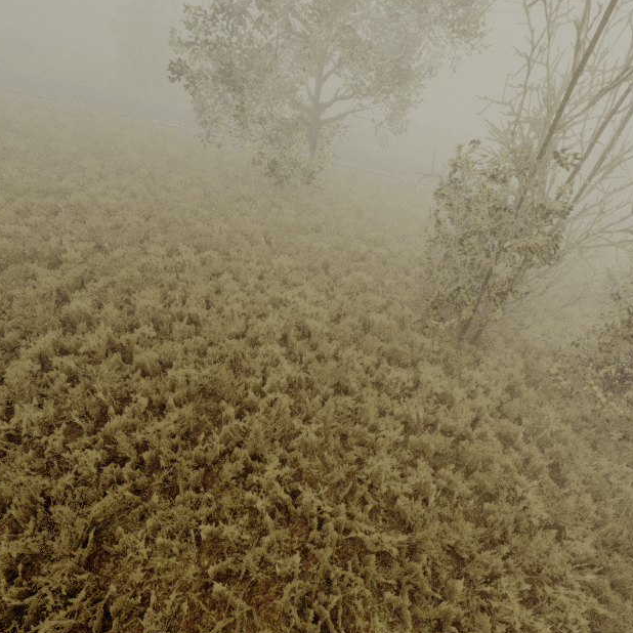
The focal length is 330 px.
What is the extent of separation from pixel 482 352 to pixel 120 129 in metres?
21.3

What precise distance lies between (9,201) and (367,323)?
11.2 meters

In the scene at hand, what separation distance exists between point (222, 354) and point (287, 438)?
6.90 ft

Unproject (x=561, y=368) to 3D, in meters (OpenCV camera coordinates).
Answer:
(4.95, 1.04, 6.61)

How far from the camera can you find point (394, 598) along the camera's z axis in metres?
3.89

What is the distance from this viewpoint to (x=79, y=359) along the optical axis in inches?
223

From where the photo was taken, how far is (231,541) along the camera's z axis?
397 centimetres

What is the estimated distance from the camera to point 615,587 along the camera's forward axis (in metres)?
4.51

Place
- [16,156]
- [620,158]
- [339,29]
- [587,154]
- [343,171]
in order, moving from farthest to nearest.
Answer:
[343,171] → [16,156] → [339,29] → [620,158] → [587,154]

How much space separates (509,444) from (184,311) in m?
7.02

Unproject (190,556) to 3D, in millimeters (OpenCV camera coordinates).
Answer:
(-1461, 2778, 3791)

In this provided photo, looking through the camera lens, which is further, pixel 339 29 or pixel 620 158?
pixel 339 29

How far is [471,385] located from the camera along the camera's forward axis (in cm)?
714

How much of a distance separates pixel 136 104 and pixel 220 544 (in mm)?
29587

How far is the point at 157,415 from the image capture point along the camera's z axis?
17.8 ft

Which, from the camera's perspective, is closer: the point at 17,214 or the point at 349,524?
the point at 349,524

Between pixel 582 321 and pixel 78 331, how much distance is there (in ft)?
41.1

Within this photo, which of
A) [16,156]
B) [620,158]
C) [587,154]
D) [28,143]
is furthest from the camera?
[28,143]

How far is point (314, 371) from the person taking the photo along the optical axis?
6441mm

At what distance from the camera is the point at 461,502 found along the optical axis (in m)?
5.10

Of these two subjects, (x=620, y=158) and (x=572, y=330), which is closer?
(x=620, y=158)

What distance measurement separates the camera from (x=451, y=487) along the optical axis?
17.1 ft
